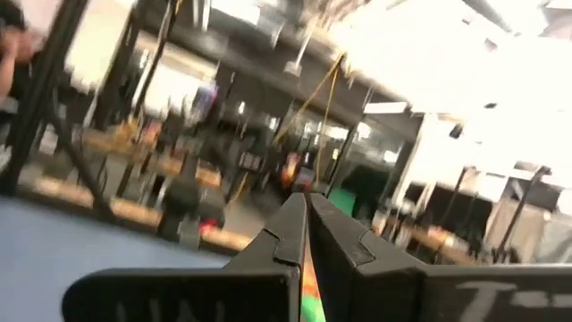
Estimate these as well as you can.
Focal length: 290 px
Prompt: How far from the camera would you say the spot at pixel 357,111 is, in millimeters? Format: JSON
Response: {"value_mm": 4515}

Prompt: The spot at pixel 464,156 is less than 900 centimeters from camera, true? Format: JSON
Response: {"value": true}

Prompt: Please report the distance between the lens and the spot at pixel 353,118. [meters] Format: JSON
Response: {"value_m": 4.500}

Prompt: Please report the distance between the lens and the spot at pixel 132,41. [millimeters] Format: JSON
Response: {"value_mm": 3116}

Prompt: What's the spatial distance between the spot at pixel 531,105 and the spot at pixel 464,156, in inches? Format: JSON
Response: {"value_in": 43.0}

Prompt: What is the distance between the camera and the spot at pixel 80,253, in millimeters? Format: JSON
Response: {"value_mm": 509}

